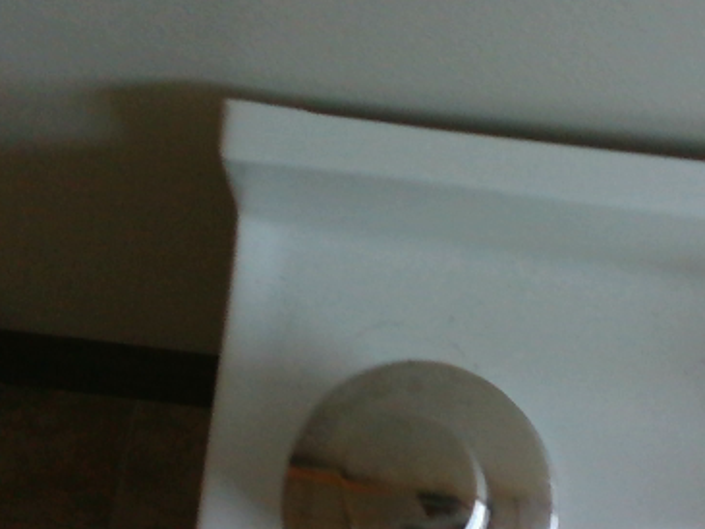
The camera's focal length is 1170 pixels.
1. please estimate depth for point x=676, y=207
38.3 cm.
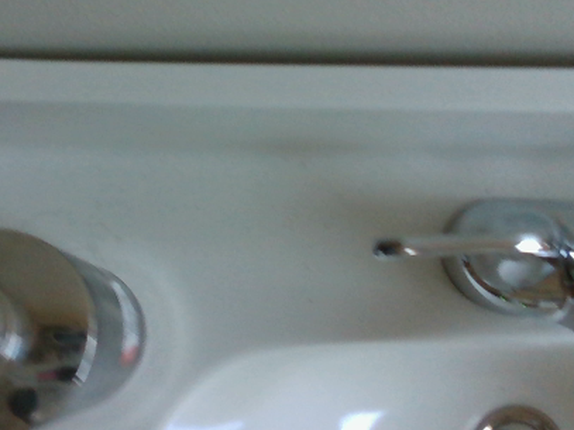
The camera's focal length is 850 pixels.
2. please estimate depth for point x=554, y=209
41.1 cm.
